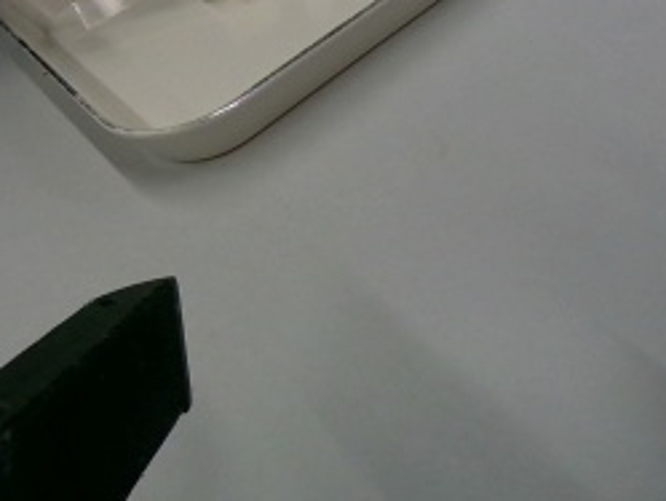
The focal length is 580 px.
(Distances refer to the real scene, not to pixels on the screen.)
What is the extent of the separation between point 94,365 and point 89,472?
12 millimetres

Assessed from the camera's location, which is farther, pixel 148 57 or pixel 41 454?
pixel 148 57

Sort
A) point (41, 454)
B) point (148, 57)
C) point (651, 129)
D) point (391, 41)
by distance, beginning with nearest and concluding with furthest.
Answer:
point (41, 454), point (651, 129), point (391, 41), point (148, 57)

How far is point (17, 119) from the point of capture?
0.225 metres

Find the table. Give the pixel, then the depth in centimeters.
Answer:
[595,135], 14.9 centimeters

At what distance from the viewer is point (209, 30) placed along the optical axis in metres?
0.222

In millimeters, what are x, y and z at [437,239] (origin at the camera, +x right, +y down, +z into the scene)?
(26, -3, 143)

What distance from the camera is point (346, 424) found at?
12.2 cm

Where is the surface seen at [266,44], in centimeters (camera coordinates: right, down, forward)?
(-2.2, -7.2, 20.8)

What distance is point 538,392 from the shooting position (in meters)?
0.114

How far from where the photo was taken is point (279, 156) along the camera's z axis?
17.7 centimetres

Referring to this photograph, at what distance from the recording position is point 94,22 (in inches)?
9.83

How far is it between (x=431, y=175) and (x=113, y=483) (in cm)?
10.9

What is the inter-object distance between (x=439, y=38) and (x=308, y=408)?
0.129 m

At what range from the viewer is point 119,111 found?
0.207 m

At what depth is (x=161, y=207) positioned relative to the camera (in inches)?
6.97

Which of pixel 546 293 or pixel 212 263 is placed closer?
pixel 546 293

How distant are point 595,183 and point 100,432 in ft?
0.398
